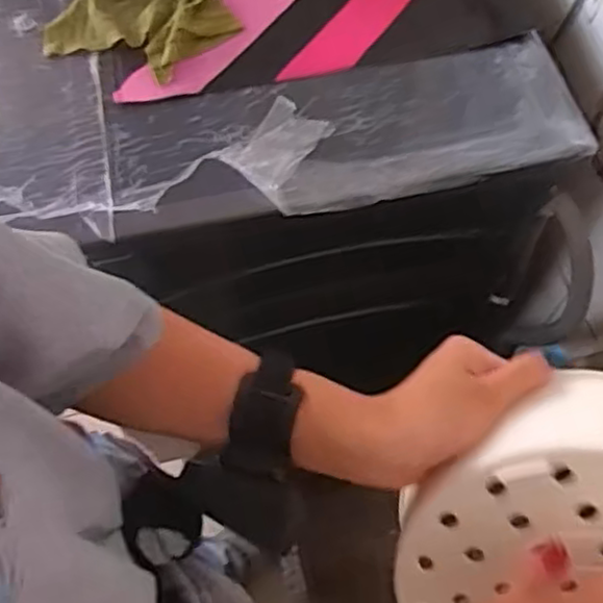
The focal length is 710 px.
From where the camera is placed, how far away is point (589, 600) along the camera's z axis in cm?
36.1

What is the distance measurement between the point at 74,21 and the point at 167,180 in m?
0.208

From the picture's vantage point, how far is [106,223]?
1.984 feet

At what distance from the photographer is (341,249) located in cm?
71.0

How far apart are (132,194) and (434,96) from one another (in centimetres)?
30.3

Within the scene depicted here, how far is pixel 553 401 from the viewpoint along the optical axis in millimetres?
396

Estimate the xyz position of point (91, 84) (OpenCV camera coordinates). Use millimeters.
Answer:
(-202, -208, 664)

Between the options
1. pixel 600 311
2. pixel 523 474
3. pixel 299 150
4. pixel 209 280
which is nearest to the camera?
pixel 523 474

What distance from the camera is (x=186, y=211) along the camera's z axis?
2.030 feet

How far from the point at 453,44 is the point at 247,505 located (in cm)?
50.4

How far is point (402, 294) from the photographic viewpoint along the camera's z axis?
0.885 metres

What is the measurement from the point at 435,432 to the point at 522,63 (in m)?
0.448

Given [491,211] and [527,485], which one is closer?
[527,485]

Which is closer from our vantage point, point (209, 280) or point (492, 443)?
point (492, 443)

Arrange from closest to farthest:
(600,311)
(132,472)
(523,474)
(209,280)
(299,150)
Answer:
(523,474) < (132,472) < (299,150) < (209,280) < (600,311)

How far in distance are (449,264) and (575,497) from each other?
509mm

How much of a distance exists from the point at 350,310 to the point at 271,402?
0.499 m

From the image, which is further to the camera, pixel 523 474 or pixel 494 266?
pixel 494 266

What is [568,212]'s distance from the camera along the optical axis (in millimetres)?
729

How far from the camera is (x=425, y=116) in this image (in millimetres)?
661

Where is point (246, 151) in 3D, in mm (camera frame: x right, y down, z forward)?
(-50, -137, 634)

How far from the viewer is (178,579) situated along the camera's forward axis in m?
0.425

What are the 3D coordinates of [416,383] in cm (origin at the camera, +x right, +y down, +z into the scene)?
(6.5, 4.5, 40.8)
